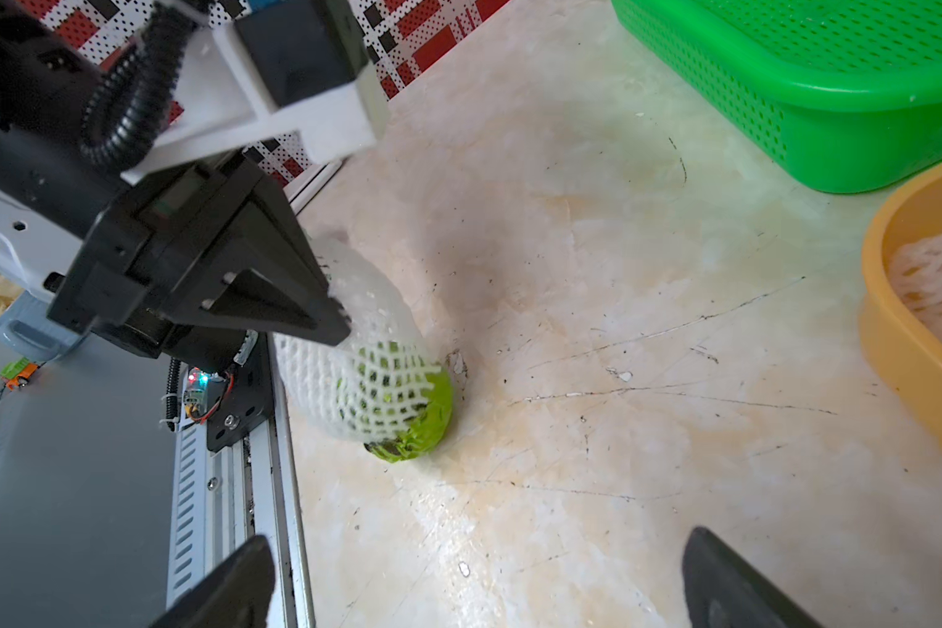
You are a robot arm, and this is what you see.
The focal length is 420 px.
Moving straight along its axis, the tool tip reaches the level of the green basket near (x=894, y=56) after 25.2 cm.
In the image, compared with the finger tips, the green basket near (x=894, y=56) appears higher.
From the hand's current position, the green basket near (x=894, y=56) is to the right.
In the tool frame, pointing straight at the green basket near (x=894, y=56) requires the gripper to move up.
